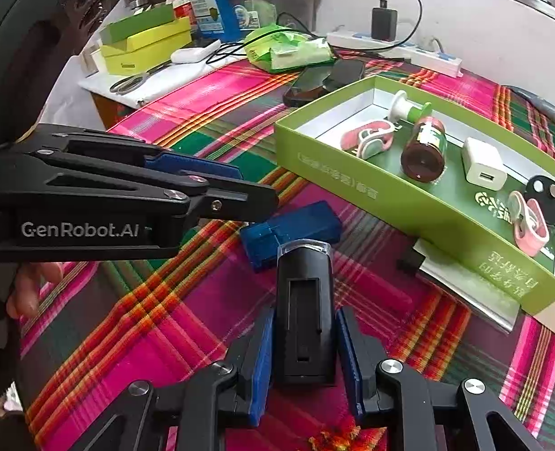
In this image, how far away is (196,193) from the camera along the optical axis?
97 mm

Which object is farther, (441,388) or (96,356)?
(96,356)

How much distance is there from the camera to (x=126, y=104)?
0.415 meters

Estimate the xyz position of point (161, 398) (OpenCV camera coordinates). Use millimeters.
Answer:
(-36, 50, 66)

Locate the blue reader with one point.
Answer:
[291, 233]

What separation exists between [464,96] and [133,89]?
0.533 metres

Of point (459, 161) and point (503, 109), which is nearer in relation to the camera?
point (459, 161)

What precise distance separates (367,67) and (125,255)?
0.412m

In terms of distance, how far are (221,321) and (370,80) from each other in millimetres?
246

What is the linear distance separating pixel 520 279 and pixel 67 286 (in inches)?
11.06

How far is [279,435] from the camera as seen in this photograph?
0.092 m

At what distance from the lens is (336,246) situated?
153 mm

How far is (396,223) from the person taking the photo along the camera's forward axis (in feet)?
0.491

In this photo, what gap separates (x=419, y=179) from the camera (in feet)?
0.573

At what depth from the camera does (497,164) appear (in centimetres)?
15.8

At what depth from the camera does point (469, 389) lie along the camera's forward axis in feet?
0.177

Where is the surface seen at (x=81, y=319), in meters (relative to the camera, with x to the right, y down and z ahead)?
(-0.126, 0.056, 0.136)

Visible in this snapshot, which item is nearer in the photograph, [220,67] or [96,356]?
[96,356]
